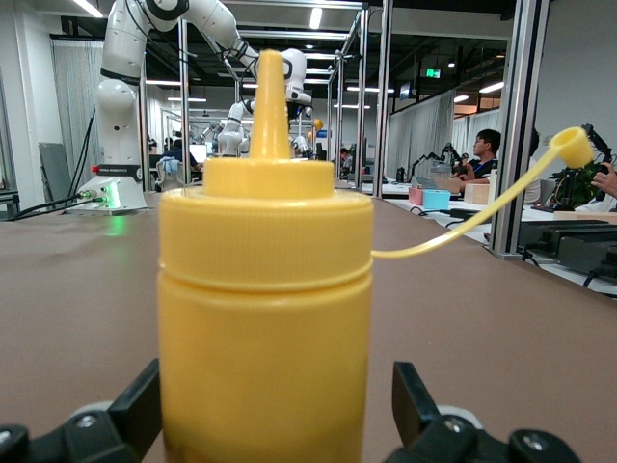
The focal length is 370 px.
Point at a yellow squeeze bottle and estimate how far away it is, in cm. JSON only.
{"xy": [264, 275], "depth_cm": 8.8}
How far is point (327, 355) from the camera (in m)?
0.10
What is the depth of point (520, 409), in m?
0.27
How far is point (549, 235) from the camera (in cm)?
75.5
